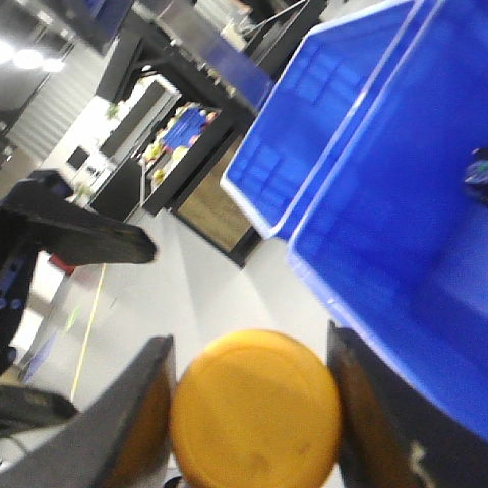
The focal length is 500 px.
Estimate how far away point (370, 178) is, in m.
0.52
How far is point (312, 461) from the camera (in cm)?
9.1
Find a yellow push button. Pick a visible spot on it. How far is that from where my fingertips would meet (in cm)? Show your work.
Where the fingertips would meet: at (254, 369), depth ~ 11.7 cm
Yellow push button: at (255, 412), depth ~ 9.5 cm
Forward = object depth - fingertip depth = 9.5 - 11.7 = -2.2 cm
Right of the fingertips ~ 0.0 cm
Down from the fingertips ~ 0.2 cm
Straight-line distance = sqrt(forward**2 + right**2 + down**2) = sqrt((-2.2)**2 + 0.0**2 + 0.2**2) = 2.2 cm
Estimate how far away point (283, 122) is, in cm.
96.3
